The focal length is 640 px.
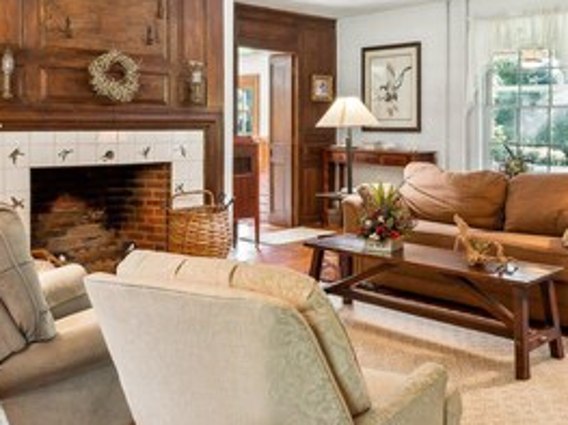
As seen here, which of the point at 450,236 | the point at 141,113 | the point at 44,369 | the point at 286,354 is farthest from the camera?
the point at 141,113

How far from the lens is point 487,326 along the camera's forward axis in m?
3.25

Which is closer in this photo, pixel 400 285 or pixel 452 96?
pixel 400 285

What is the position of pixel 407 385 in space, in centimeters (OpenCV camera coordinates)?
(32, 44, 168)

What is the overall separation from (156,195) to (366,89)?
9.83 feet

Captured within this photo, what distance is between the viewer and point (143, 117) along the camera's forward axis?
5.25 m

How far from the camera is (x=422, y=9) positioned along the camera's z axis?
6.64 metres

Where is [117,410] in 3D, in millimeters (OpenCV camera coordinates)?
(-541, 664, 2462)

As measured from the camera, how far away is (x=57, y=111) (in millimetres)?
4888

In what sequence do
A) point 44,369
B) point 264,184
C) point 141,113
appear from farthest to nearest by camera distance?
point 264,184 > point 141,113 > point 44,369

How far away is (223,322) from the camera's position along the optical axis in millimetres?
1390

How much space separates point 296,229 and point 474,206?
3.28 meters

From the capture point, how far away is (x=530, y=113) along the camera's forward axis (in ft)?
19.2

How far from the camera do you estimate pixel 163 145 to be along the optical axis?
5.42 metres

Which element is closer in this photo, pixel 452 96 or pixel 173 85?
pixel 173 85

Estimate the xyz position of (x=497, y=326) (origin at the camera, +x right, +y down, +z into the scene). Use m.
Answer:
(1.09, 0.58, 3.22)

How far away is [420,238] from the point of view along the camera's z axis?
433 centimetres

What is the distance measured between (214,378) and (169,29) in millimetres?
4394

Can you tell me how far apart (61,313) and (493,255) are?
83.4 inches

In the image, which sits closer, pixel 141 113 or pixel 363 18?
pixel 141 113

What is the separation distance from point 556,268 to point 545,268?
0.27 ft

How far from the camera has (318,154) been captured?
302 inches

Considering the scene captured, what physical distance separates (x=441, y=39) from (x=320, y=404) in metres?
5.75
